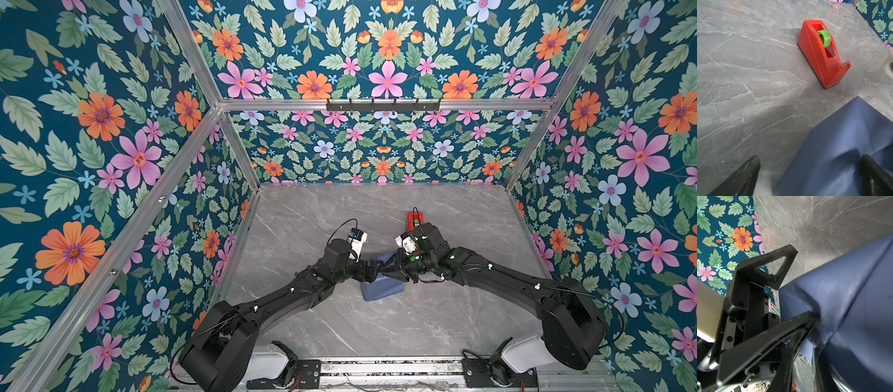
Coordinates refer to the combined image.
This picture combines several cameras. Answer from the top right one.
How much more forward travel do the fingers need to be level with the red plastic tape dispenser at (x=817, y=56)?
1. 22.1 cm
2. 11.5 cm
1

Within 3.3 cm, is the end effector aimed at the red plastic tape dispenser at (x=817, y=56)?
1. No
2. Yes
1

